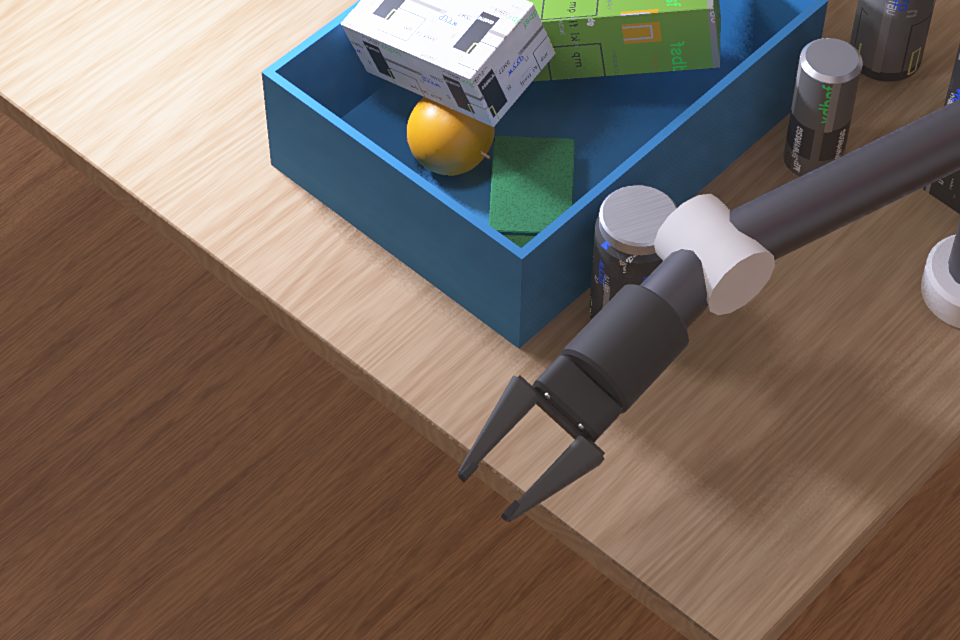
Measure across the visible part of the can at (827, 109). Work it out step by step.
Actual span ≈ 5.2 cm
Edge pixels: (792, 103), (852, 114)
Span in the image = √((852 − 792)² + (114 − 103)²) = 61 px
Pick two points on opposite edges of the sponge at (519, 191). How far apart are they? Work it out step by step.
Actual span ≈ 7.0 cm
Edge pixels: (491, 190), (572, 194)
Span in the image = √((572 − 491)² + (194 − 190)²) = 81 px
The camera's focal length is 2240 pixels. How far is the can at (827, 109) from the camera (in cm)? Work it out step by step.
Depth = focal length × actual span ÷ span in the image = 2240 × 5.2 ÷ 61 = 191.0 cm
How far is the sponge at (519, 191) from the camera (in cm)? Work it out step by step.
Depth = focal length × actual span ÷ span in the image = 2240 × 7.0 ÷ 81 = 193.6 cm
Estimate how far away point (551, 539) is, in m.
2.68
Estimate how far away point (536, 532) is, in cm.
268.5
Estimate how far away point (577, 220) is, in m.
1.83
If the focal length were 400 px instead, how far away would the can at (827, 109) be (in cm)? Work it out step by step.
Depth = focal length × actual span ÷ span in the image = 400 × 5.2 ÷ 61 = 34.1 cm
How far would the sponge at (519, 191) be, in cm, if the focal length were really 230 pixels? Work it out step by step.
Depth = focal length × actual span ÷ span in the image = 230 × 7.0 ÷ 81 = 19.9 cm
